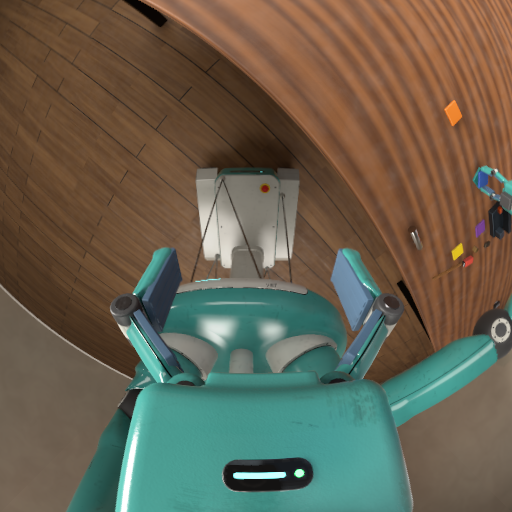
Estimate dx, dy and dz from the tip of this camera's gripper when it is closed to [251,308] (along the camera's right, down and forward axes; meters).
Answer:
(-0.009, 0.091, 0.269)

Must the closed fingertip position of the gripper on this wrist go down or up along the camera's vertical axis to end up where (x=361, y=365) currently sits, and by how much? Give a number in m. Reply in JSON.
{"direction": "down", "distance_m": 0.037}

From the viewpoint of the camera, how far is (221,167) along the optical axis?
3.741ft

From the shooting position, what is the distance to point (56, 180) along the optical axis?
1084 millimetres

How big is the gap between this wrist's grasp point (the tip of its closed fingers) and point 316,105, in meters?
0.362

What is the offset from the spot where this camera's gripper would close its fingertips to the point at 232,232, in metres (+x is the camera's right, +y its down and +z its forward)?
(-0.118, -0.122, 0.986)

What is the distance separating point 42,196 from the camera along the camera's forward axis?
1133 millimetres

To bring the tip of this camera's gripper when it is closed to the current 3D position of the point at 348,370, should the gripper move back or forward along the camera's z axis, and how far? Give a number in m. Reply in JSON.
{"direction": "back", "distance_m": 0.064}

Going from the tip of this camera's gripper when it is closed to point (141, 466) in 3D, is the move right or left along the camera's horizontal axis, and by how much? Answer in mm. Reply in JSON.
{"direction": "left", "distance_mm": 26}

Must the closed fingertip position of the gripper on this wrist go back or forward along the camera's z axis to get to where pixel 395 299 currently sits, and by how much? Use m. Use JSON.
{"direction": "back", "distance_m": 0.045}

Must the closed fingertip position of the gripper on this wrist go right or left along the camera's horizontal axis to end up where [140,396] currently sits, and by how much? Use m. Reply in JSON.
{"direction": "left", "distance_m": 0.031}

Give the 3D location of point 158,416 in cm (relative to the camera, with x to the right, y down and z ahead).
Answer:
(-2.3, 3.9, 4.1)

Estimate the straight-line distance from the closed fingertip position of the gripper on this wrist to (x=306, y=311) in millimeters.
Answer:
315

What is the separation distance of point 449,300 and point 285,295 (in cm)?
76.8

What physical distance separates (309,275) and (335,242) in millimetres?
309

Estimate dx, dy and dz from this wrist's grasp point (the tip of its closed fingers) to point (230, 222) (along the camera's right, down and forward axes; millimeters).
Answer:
(-125, -168, 954)

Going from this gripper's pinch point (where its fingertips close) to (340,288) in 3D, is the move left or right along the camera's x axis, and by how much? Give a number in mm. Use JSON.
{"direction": "right", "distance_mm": 49}

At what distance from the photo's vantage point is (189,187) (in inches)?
47.19

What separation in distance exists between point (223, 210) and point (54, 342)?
3.222 metres

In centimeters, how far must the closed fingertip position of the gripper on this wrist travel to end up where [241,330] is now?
32.7
